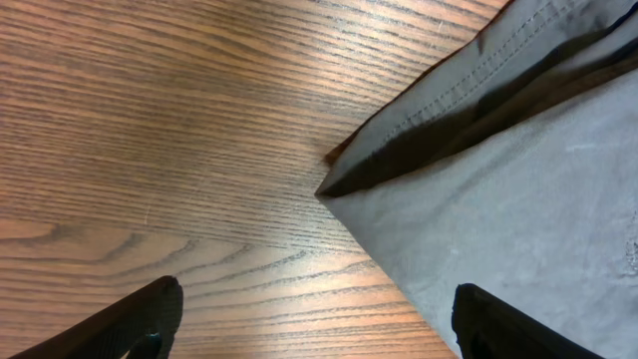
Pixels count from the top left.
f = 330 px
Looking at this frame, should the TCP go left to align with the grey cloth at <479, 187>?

no

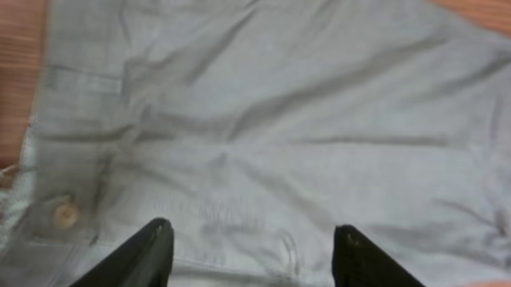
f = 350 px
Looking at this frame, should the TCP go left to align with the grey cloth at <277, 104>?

no

